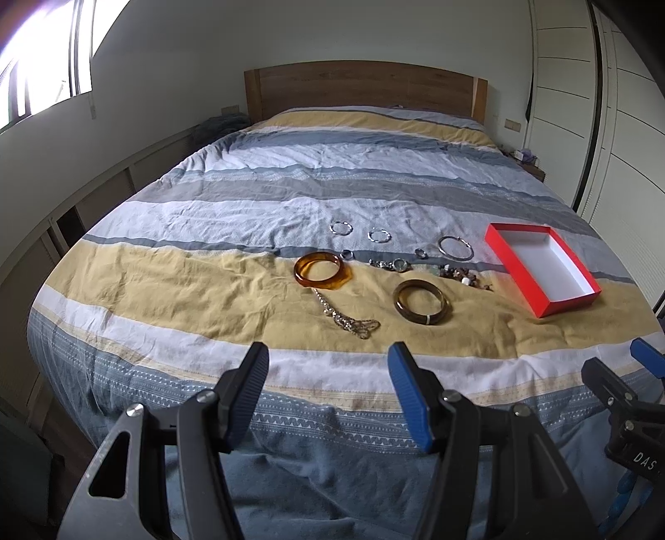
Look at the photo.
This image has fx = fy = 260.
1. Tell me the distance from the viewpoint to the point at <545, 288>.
approx. 33.4 cm
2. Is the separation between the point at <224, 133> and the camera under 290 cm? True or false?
true
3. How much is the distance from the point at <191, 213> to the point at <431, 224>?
approx. 54.0 cm
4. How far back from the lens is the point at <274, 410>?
approx. 20.6 cm
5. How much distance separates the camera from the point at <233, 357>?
approx. 27.1 cm
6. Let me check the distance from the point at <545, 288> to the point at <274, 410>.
approx. 46.8 cm
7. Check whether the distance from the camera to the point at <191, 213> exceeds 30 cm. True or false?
true
